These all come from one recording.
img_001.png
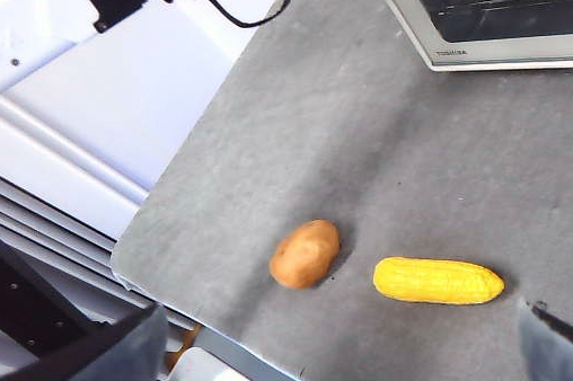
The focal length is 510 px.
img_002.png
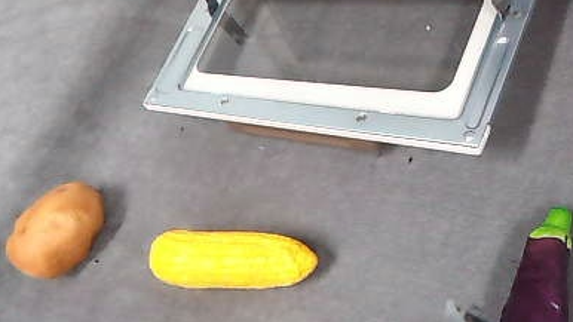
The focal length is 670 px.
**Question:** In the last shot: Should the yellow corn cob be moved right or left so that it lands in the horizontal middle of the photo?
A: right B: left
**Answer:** A: right

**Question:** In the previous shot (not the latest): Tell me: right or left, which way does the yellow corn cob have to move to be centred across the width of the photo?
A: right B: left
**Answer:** B: left

